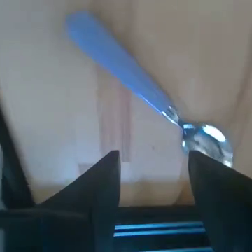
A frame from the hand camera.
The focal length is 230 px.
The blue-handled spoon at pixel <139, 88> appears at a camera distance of 15.7 centimeters.
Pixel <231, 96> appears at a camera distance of 16.7 centimeters.
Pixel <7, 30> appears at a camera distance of 13.6 centimeters.
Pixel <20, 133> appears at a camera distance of 17.8 centimeters.
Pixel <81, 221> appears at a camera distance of 5.9 centimeters.
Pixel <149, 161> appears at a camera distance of 20.1 centimeters.
